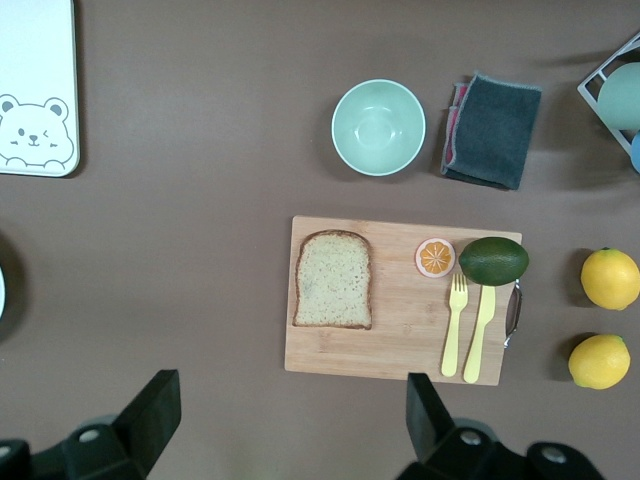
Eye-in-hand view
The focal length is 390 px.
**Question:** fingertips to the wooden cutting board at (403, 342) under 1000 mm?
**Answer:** Yes

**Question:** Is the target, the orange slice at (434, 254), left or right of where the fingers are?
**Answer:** Right

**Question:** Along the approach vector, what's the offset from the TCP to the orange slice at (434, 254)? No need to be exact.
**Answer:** 39 cm

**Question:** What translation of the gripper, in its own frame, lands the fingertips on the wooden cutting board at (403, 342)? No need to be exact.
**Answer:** Right 14 cm, then down 14 cm, then forward 40 cm

